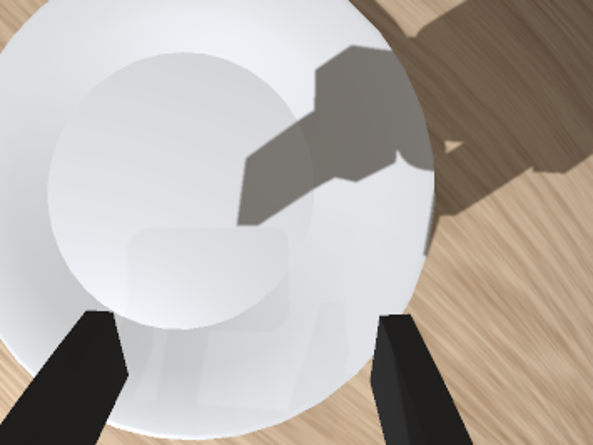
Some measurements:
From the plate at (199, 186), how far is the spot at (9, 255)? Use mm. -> 94 millimetres
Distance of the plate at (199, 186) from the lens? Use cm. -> 15.5 centimetres
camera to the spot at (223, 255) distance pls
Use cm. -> 15.7 centimetres
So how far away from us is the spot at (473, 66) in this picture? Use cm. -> 16.4 centimetres
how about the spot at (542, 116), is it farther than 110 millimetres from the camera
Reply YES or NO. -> YES
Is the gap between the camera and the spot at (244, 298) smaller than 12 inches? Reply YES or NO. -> YES
